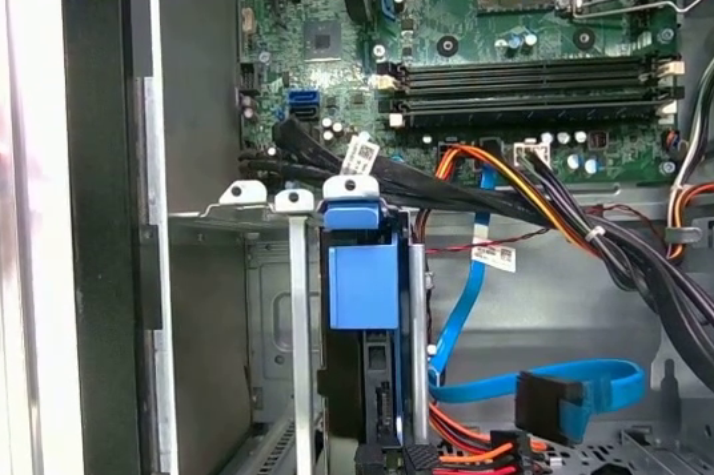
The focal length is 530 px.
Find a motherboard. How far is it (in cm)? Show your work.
Pixel: (422, 47)
Edge pixels: (240, 62), (680, 62)
Size in the image = 680 - 240 = 440 px
Real size ≈ 23.7 cm
Distance from the camera = focal length * real size / size in the image = 530 * 23.7 / 440 = 28.5 cm
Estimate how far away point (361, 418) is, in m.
0.17
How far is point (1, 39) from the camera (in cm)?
34.1
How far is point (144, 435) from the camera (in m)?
0.16
